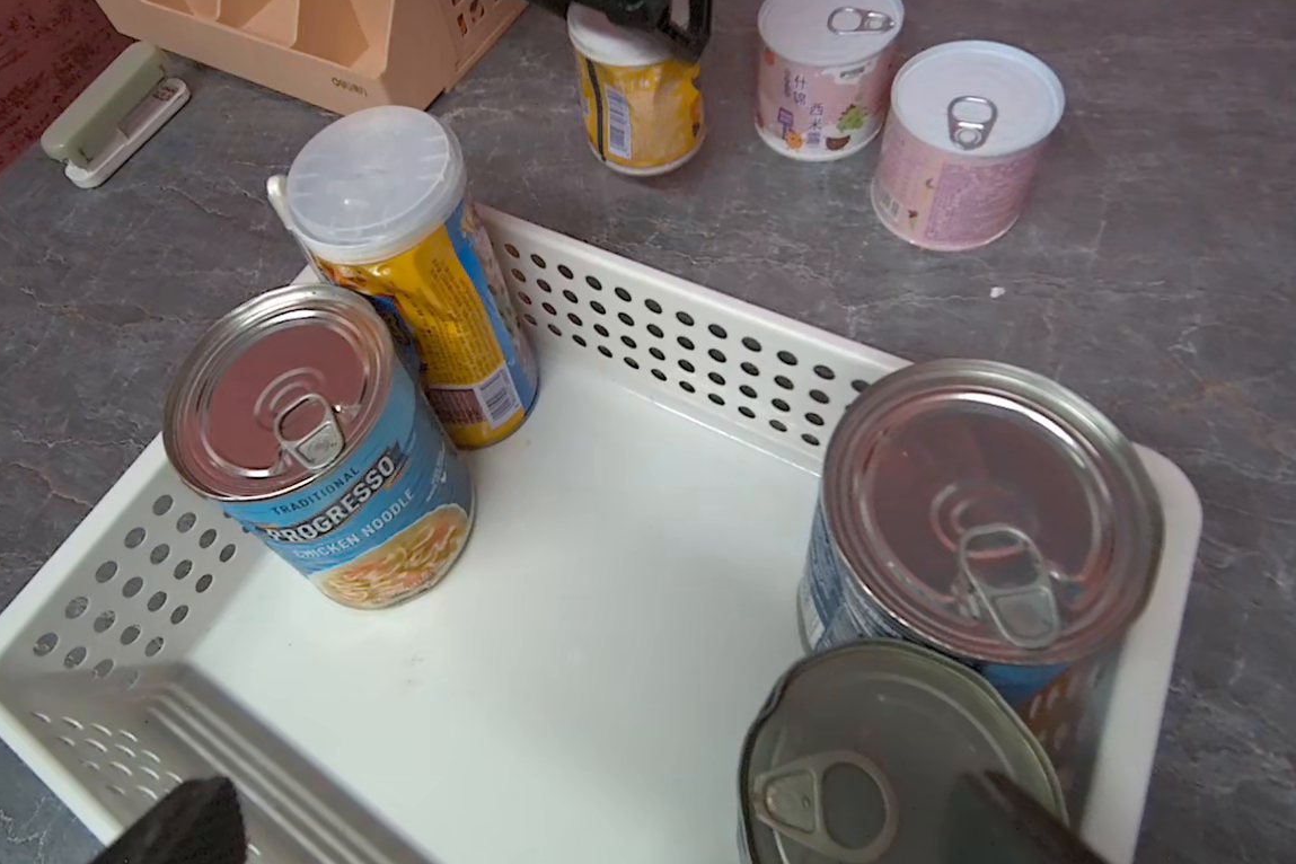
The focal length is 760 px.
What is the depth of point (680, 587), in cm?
32.4
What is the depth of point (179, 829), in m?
0.085
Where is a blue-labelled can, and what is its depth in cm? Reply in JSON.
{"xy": [302, 429], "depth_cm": 26.5}
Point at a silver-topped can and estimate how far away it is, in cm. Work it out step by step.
Pixel: (987, 528)
Edges: (951, 654), (1030, 373)
Span in pixels = √((1030 - 951)² + (654 - 373)²) = 292 px
Physical span ≈ 8.3 cm
Distance from the camera = focal length · physical span / span in pixels = 760 · 8.3 / 292 = 21.6 cm
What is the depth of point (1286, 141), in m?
0.393
